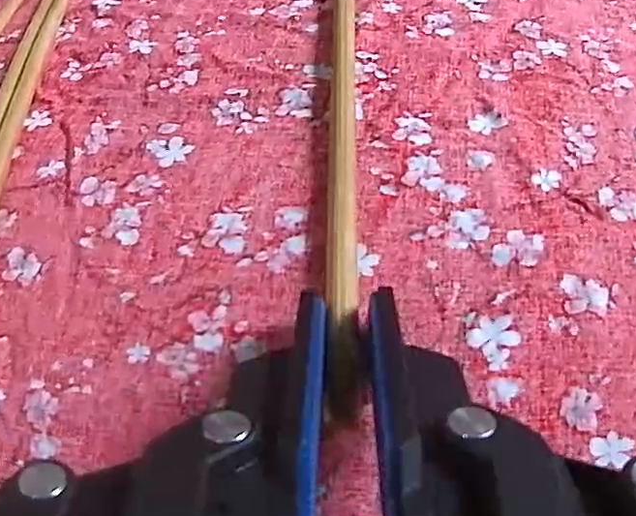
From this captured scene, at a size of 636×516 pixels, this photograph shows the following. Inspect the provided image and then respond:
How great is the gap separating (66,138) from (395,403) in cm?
13.4

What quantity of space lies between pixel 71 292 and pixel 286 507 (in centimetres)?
9.2

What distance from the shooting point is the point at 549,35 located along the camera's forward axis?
18.2 cm

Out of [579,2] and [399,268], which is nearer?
[399,268]

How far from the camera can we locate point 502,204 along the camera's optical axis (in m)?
0.146

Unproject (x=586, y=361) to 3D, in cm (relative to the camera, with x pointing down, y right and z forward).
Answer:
(2.5, 5.9, 12.3)

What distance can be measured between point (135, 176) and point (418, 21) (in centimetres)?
10.8

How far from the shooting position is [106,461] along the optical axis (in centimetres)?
11.9

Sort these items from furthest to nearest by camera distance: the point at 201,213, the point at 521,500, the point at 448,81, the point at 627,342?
the point at 448,81
the point at 201,213
the point at 627,342
the point at 521,500

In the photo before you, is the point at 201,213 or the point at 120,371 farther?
the point at 201,213

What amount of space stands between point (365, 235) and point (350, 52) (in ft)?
0.223

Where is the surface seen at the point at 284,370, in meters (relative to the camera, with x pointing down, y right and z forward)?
(0.019, -0.006, 0.099)

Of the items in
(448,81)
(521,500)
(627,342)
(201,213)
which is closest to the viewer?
(521,500)

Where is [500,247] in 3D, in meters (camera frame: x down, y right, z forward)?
(-0.002, 0.044, 0.140)

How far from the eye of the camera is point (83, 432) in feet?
0.402

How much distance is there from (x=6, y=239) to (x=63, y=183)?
2.4 cm

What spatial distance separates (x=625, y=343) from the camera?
0.123 meters

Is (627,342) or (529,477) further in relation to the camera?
(627,342)

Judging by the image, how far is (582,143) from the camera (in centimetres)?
15.5

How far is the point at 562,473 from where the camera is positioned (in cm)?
7.2

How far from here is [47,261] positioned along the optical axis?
0.147 meters

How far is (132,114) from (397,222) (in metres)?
0.089

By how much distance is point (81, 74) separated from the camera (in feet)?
0.612
